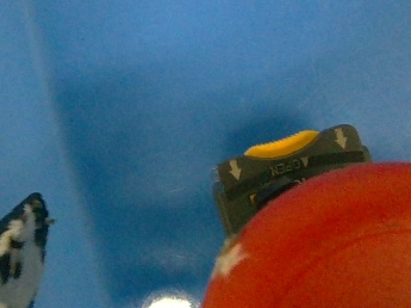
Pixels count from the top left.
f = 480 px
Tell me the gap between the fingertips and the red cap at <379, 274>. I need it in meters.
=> 0.04
